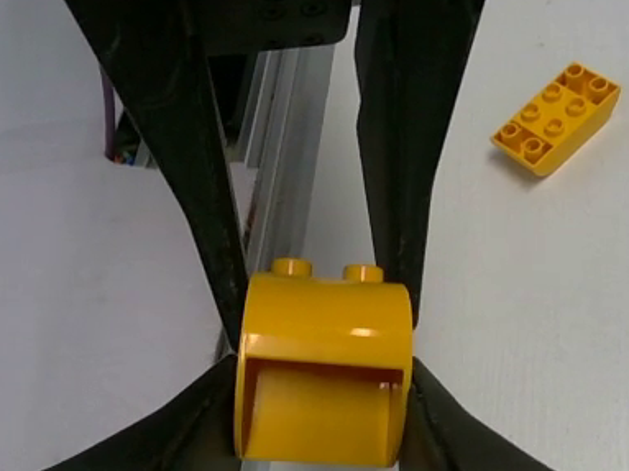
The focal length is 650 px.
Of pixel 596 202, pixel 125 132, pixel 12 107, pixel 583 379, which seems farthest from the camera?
pixel 12 107

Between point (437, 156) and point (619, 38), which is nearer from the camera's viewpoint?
point (437, 156)

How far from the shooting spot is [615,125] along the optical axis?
0.339 metres

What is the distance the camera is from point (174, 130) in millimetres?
125

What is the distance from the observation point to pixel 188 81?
12.1 centimetres

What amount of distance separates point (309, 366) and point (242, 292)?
28 millimetres

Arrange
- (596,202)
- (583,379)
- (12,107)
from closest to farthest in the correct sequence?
(583,379) → (596,202) → (12,107)

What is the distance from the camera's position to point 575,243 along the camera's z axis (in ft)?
1.028

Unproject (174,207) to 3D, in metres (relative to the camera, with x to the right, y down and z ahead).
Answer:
(-0.089, -0.017, 0.422)

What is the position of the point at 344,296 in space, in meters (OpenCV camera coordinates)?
(0.006, 0.012, 0.128)

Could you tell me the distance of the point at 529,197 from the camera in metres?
0.336

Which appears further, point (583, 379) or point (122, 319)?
point (122, 319)

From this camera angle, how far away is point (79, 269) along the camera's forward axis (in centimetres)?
42.5

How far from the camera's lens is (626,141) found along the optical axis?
0.332 meters

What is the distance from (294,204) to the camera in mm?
393

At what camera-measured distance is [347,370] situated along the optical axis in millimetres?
126

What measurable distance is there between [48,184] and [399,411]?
0.422 metres

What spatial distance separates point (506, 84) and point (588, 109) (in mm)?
63

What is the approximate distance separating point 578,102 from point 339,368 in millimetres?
261

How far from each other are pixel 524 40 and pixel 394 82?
11.76 inches

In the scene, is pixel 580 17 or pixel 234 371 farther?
pixel 580 17

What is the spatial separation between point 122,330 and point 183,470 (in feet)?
1.044

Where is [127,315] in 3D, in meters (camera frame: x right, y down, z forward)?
(-0.112, 0.049, 0.391)
